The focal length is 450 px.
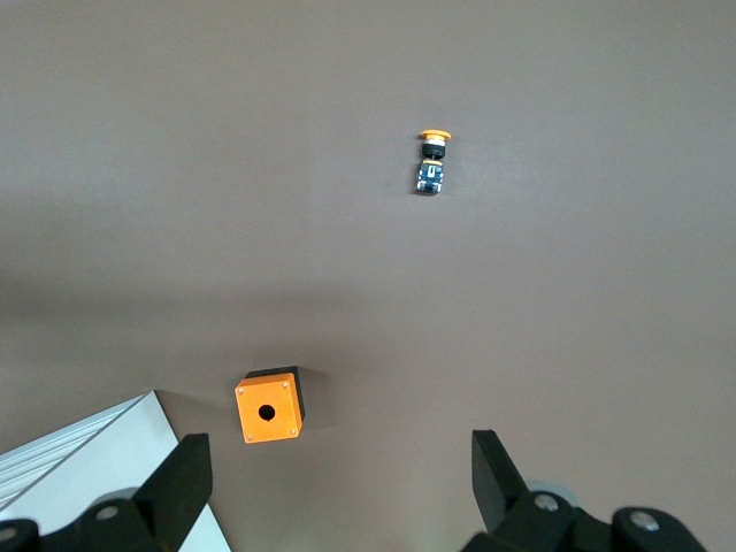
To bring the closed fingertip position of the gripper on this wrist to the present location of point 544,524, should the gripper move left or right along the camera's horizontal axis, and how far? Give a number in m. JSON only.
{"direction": "right", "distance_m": 0.049}

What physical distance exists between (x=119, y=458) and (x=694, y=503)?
788 millimetres

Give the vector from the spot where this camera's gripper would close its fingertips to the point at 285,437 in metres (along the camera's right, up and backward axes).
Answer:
(-0.100, -0.149, -0.415)

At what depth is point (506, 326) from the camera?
0.620m

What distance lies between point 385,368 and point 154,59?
51.9 centimetres

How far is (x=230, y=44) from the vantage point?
57.8 centimetres

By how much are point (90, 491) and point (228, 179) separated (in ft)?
1.287

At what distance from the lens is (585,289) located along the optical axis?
612mm

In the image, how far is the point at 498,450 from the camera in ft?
0.436

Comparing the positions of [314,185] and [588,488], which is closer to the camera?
[314,185]

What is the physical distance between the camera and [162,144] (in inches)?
23.43

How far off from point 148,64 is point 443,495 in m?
0.726

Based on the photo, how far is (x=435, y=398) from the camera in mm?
634

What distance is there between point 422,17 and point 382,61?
0.075 metres

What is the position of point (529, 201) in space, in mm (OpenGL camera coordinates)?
(214, 103, -599)

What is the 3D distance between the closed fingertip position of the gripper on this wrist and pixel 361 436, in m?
0.508

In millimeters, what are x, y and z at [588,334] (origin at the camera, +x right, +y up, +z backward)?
(305, -79, -620)

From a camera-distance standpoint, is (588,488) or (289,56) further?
(588,488)

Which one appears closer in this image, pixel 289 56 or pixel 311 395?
pixel 289 56

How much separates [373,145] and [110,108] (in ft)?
1.163

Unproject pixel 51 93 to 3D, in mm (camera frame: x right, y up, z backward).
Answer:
(-426, 246, -588)

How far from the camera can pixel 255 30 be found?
576 mm

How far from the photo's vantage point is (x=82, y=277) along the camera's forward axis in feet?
2.027

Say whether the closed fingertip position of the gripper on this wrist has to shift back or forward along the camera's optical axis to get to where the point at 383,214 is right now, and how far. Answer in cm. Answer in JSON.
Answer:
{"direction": "forward", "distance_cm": 43.9}

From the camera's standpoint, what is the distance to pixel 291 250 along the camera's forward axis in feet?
2.003
